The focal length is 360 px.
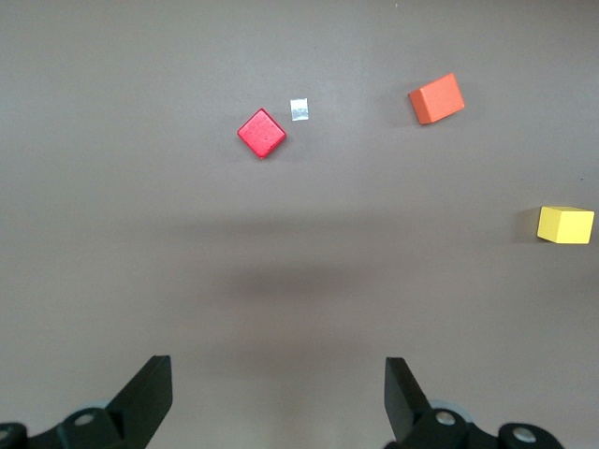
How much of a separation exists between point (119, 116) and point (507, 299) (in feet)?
2.228

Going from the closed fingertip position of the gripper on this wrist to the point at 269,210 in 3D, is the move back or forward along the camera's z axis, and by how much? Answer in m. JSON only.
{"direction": "forward", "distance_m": 0.396}

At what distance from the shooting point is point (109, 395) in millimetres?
627

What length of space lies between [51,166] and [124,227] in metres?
0.135

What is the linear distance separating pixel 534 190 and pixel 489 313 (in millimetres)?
216

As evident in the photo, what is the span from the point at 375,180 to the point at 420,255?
0.477 ft

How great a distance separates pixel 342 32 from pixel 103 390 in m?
0.697

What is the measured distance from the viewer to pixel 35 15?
0.486m

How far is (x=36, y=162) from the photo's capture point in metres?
0.532

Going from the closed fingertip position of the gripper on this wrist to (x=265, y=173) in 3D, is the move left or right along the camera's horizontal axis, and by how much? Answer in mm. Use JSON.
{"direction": "left", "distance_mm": 45}

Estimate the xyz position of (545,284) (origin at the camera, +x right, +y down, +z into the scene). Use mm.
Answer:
(408, 95, 604)

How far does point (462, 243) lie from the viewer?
582 mm

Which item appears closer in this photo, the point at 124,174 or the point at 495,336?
the point at 124,174

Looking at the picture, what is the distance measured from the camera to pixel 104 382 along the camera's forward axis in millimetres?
622

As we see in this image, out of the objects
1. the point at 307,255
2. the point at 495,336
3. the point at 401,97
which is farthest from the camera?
the point at 495,336

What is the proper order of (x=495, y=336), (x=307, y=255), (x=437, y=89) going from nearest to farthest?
(x=437, y=89) < (x=307, y=255) < (x=495, y=336)

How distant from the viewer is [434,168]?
55.2 centimetres

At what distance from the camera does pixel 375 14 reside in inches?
19.62

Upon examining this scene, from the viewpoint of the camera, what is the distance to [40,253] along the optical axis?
56.5cm

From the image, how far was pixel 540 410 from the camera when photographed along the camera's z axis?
2.177ft

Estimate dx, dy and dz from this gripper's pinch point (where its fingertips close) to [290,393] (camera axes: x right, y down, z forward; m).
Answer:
(-0.011, 0.230, 0.475)

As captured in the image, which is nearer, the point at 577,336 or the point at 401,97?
the point at 401,97

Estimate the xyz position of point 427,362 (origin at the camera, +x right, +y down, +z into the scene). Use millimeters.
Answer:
(218, 234, 631)

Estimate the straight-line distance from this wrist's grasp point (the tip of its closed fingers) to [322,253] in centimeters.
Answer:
41.7

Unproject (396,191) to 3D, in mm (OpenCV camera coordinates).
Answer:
(145, -57, 559)

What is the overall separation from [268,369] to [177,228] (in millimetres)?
285

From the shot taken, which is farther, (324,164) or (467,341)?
(467,341)
